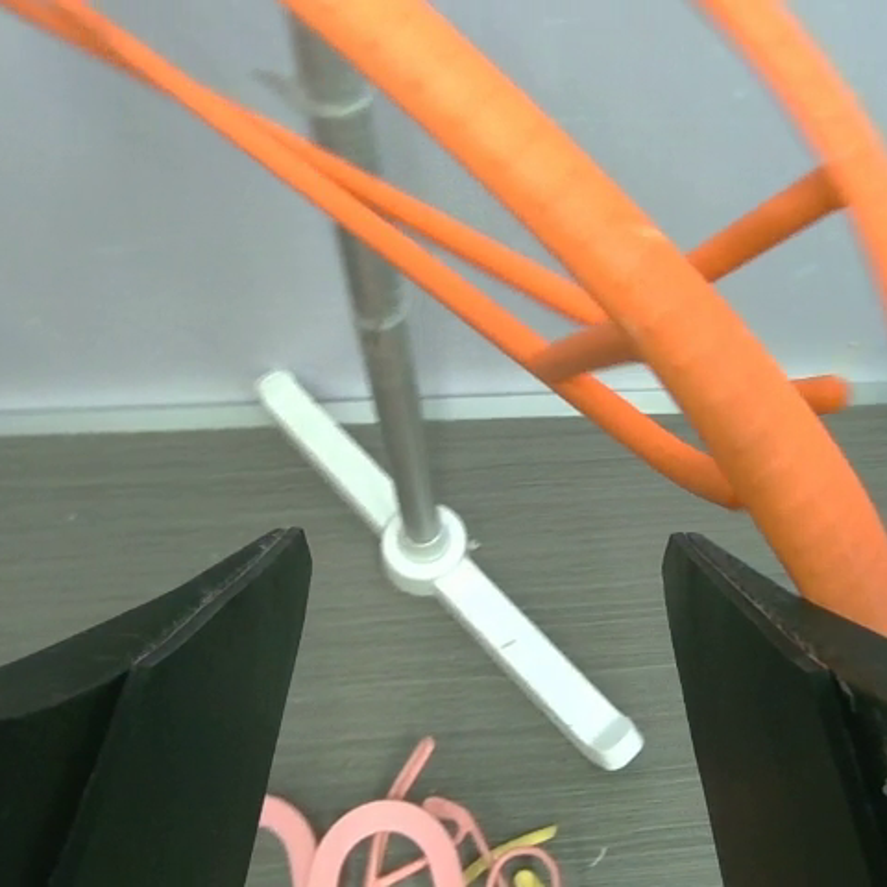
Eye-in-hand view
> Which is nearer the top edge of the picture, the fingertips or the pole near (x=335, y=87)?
The pole near (x=335, y=87).
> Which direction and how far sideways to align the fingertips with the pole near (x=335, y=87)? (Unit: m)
Left: 0.045m.
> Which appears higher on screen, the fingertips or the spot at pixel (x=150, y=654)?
The fingertips.
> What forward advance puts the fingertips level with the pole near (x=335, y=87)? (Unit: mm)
155mm.
